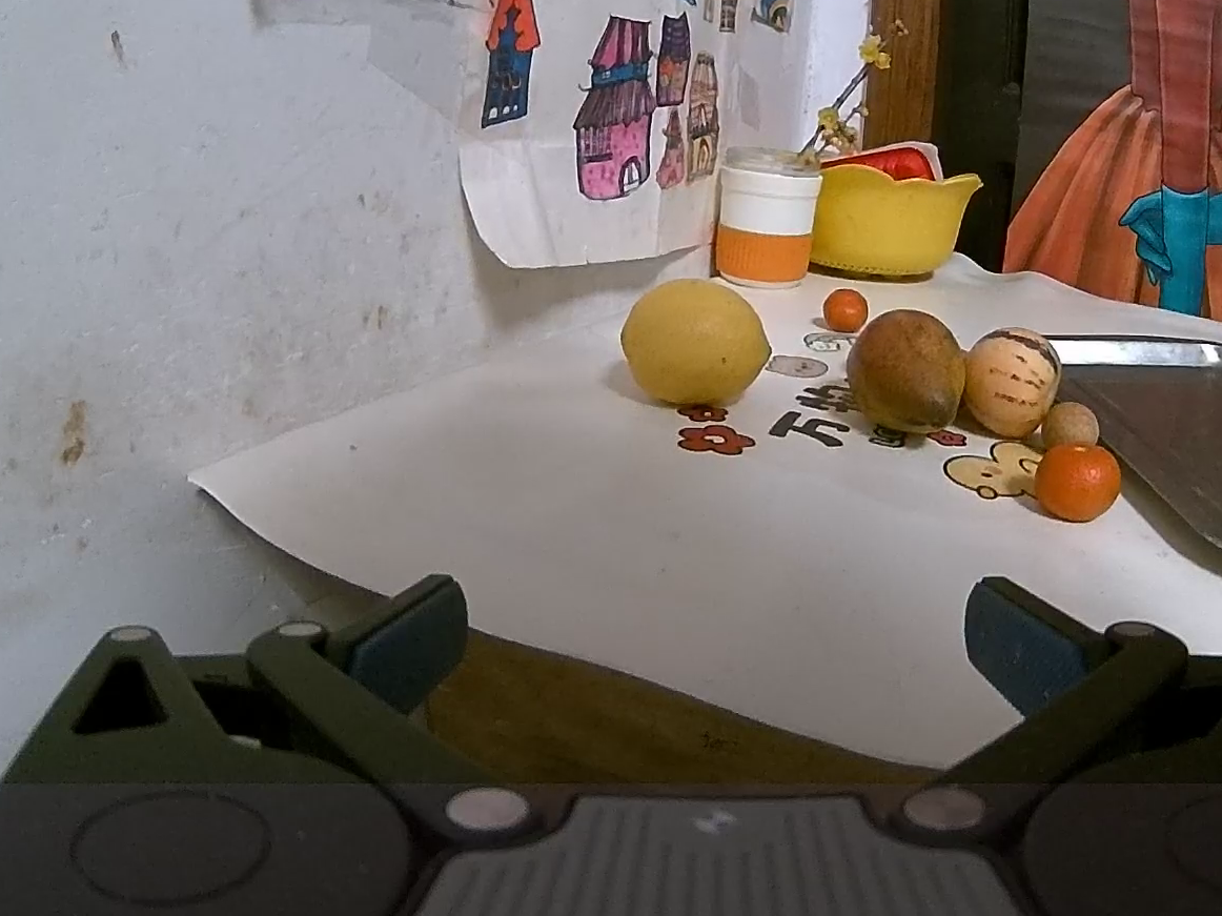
**If the striped tan fruit at pixel (1010, 364) stays put, does the yellow bowl at pixel (880, 226) need a nudge closer to the camera or farther from the camera to meet it?**
Closer.

**Going by the picture alone, is the striped tan fruit at pixel (1010, 364) up or down from the yellow bowl at pixel (880, 226)? One word.**
Down.

**Is the yellow lemon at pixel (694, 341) more than 4.5 centimeters wide? True or false?**
True.

**The striped tan fruit at pixel (1010, 364) stays where it is. Does the yellow lemon need to be moved left or right to reach it?**
Right.

